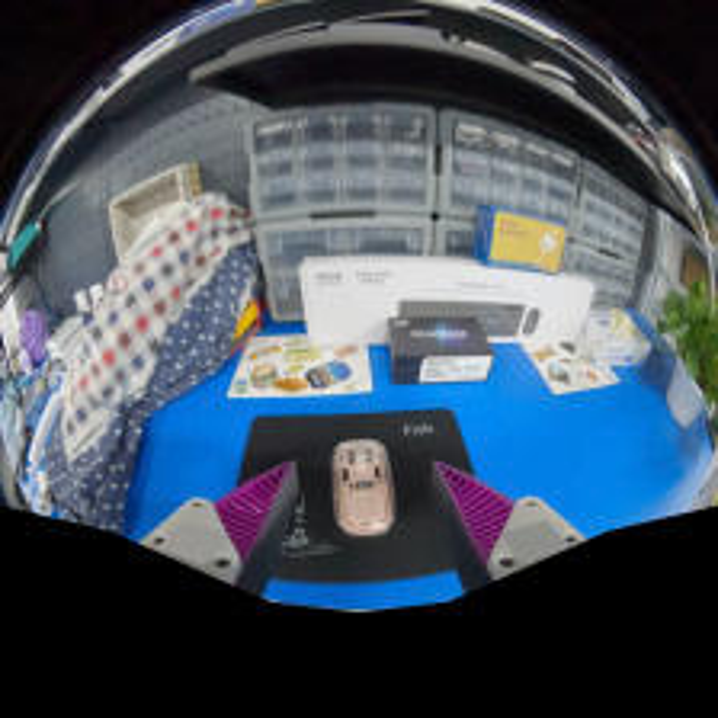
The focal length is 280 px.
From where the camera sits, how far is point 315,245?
0.425 metres

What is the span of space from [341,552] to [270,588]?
8.1 cm

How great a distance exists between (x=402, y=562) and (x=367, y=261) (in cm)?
37.8

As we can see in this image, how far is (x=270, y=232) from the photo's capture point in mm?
408

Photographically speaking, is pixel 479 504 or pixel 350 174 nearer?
pixel 479 504

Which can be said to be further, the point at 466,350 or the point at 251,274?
the point at 251,274

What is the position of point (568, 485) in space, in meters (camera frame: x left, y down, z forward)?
(-0.255, 0.156, 0.240)

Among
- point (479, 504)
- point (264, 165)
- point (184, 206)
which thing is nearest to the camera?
point (479, 504)

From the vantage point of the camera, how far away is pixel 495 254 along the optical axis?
0.361 m

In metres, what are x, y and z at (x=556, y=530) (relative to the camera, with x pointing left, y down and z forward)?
(-0.069, 0.061, 0.064)

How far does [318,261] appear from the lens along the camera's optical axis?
0.397 meters

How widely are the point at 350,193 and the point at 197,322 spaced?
30.4cm

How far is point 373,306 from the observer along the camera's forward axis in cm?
42.1

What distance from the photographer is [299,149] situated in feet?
1.066

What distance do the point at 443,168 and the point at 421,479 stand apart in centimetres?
42.6

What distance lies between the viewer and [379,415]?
349 millimetres

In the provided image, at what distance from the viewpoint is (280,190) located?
368 mm

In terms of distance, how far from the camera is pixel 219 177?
466 mm

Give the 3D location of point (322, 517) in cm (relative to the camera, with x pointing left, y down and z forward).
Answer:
(3.7, 15.8, 24.5)

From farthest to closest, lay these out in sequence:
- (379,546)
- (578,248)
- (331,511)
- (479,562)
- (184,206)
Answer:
(578,248)
(184,206)
(331,511)
(379,546)
(479,562)

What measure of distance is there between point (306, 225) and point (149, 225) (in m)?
0.314

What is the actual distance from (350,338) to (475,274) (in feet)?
0.732

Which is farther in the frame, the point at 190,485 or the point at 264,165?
the point at 264,165
